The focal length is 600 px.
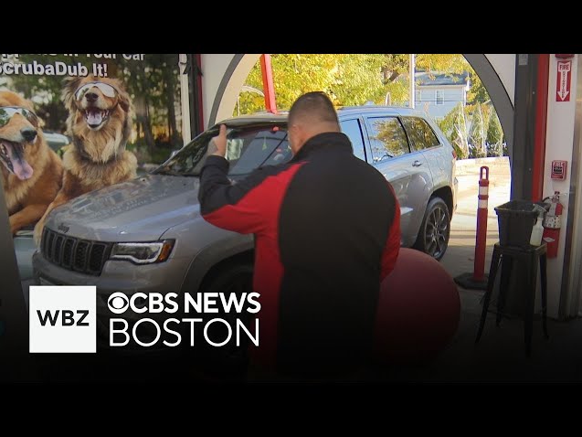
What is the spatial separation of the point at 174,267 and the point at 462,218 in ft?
23.6

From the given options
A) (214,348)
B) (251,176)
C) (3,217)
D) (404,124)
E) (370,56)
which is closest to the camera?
(251,176)

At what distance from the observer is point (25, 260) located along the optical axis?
6905mm

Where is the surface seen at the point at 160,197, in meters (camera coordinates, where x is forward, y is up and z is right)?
(4.65, 0.17, -1.01)

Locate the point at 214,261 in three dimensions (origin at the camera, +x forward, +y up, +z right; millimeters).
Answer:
(4204, -303, -537)

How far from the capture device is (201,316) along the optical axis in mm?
4082

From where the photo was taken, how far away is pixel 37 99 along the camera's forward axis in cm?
683

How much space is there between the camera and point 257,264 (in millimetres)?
2590

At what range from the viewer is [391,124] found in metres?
6.56

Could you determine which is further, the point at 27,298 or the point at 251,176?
the point at 27,298

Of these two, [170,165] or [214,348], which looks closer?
[214,348]

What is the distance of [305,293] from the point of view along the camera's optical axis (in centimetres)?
249

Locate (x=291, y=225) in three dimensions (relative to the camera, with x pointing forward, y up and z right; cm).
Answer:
(240, -3, 0)

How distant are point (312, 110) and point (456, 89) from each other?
3214 cm

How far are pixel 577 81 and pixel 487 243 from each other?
4.09 metres

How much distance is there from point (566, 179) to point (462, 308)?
1525 mm

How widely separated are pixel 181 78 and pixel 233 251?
4.36m

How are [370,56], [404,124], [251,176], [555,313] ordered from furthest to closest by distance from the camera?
1. [370,56]
2. [404,124]
3. [555,313]
4. [251,176]

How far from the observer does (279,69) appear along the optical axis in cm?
1459

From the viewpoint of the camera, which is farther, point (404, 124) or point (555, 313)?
point (404, 124)

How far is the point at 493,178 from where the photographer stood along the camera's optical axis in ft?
53.1

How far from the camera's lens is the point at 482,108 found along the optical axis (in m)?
23.6

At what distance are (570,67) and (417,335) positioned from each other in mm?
2437
